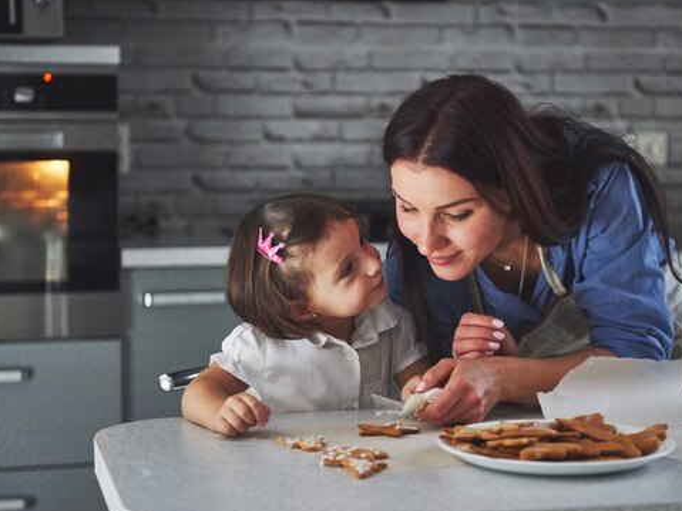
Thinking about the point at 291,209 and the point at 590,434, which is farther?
the point at 291,209

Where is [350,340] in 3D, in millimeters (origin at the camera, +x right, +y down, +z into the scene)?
(15, 130, 2060)

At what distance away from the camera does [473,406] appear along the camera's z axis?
164cm

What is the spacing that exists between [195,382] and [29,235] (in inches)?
70.2

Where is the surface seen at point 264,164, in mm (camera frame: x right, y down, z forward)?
(-226, -269, 4007)

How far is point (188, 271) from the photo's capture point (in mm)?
3400

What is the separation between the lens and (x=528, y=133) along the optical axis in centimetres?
185

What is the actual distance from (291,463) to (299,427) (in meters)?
0.20

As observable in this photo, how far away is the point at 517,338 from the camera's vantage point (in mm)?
2051

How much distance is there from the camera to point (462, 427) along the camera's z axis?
146 centimetres

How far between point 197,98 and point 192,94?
0.02m

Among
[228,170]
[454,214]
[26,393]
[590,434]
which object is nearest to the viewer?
[590,434]

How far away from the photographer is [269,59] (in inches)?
157

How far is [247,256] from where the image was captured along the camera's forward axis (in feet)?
6.59

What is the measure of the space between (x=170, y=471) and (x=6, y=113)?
2154 mm

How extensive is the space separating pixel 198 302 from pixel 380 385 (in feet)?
4.61

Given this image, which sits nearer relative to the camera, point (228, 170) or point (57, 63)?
point (57, 63)

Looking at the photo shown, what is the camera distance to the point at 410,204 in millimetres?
1772

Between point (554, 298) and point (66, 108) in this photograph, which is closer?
point (554, 298)

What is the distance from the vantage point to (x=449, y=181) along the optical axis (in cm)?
176

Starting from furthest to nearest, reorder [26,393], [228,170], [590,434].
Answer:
1. [228,170]
2. [26,393]
3. [590,434]

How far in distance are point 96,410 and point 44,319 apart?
264mm

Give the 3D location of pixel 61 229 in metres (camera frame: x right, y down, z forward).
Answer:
(-0.70, -0.06, 3.44)
